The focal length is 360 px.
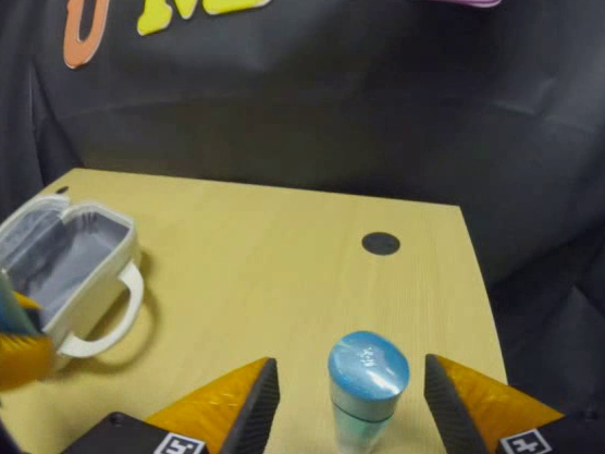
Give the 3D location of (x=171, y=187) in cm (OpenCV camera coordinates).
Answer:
(-28.1, -9.6, 72.5)

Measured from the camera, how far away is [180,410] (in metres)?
0.10

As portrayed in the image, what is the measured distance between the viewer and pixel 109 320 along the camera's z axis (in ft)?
1.26

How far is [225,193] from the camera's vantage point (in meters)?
0.68

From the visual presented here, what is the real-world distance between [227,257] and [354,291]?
190 millimetres

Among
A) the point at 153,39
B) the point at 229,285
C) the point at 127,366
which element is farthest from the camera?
the point at 153,39

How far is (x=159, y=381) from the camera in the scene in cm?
31.6

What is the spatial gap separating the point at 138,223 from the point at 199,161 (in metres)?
0.23

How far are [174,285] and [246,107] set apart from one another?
1.321 ft

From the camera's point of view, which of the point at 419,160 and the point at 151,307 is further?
the point at 419,160

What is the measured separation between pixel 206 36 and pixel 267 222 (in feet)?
1.39

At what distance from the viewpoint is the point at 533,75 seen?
0.47 meters

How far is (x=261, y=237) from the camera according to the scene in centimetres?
54.0

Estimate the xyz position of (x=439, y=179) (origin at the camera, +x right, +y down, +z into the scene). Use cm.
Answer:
(25.4, -10.4, 62.9)

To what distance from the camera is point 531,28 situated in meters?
0.42

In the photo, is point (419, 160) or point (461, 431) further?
point (419, 160)

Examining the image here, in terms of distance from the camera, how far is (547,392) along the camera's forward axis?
71.5 centimetres

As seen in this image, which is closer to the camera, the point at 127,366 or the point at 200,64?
the point at 127,366

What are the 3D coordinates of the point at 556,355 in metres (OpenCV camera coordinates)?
(0.668, 0.392, 0.719)

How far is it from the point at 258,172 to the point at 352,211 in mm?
241

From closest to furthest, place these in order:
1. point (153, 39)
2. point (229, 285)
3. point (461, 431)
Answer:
point (461, 431)
point (229, 285)
point (153, 39)

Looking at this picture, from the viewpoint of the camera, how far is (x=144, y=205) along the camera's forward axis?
2.178ft

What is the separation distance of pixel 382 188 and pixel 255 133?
27.7 centimetres
